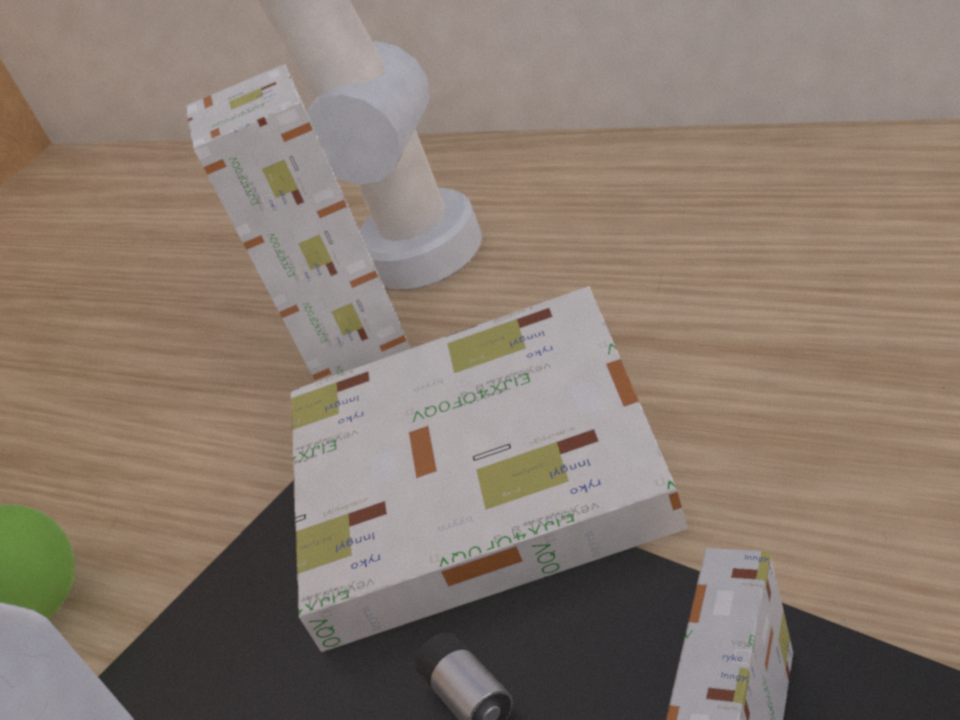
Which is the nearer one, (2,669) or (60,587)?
(2,669)

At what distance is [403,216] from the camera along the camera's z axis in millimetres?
857

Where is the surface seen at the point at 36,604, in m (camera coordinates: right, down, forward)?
(-0.264, 0.145, 0.684)

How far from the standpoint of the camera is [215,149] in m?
0.69

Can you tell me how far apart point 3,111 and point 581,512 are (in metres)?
0.98

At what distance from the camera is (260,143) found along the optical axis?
0.69 meters

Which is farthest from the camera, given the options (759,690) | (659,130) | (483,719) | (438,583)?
(659,130)

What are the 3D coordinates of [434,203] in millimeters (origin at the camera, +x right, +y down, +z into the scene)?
(-34, -118, 868)

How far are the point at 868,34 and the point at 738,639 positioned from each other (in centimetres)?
52.4

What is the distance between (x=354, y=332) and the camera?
78.6 centimetres

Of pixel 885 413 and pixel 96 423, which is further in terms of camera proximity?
pixel 96 423

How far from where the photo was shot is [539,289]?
0.83 m

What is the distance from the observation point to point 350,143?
0.81 m

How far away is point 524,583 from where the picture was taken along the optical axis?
0.62m

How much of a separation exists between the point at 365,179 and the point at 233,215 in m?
0.14

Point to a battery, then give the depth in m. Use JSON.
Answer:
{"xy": [462, 680], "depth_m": 0.554}

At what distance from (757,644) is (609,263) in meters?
0.40

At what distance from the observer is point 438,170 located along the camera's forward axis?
1.01 metres
